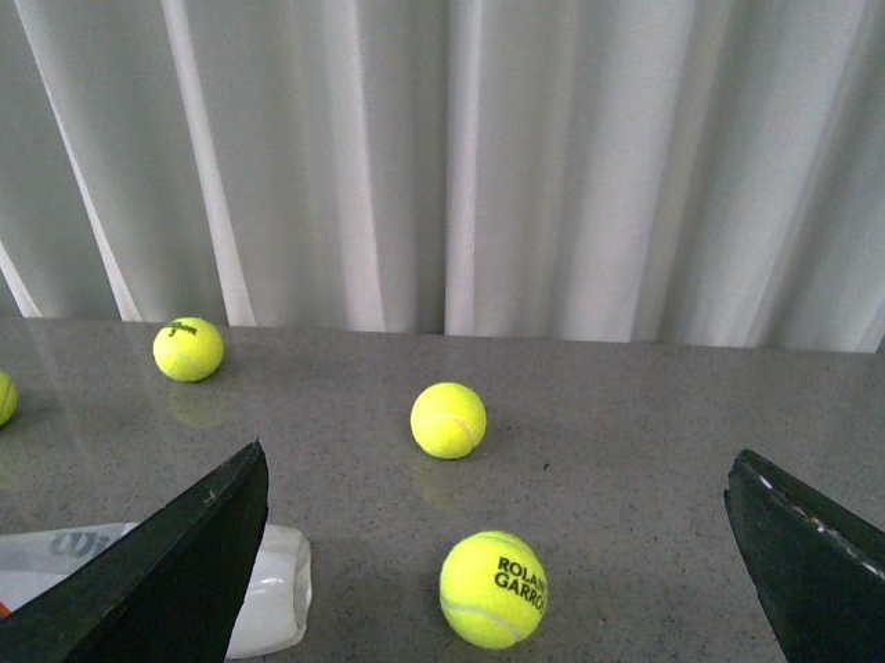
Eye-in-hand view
my fingertips and the tennis ball seen at (492,580), less than 520 mm apart?
yes
